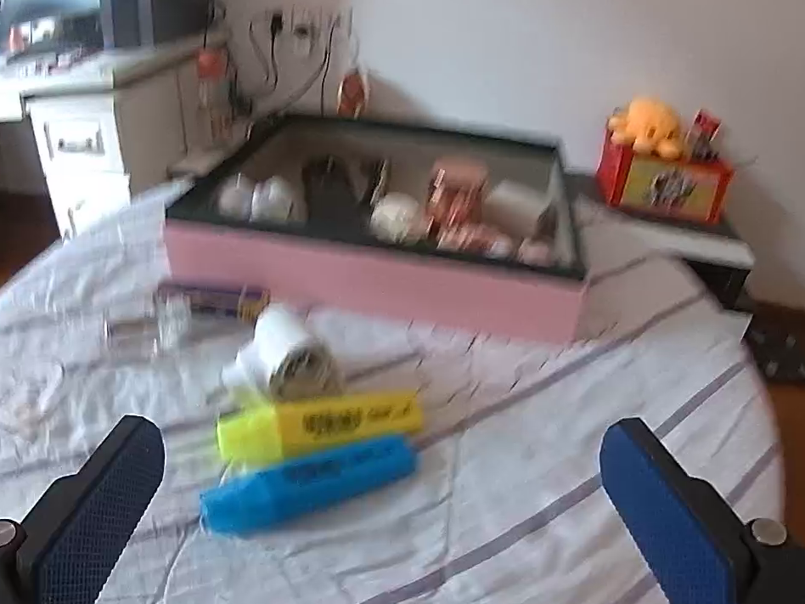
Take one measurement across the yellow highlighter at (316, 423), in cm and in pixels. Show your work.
Real size ≈ 10.2 cm
Endpoints: (218, 445), (417, 401)
Size in pixels = √((417 − 218)² + (445 − 401)²) = 204 px
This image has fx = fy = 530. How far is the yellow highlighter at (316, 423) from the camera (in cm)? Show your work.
Distance = focal length × real size / size in pixels = 530 × 10.2 / 204 = 26.5 cm
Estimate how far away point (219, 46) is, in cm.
136.2
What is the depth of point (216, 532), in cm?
20.4
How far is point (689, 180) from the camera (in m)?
1.13
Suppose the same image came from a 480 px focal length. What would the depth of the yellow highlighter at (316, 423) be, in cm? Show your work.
Distance = focal length × real size / size in pixels = 480 × 10.2 / 204 = 24.0 cm
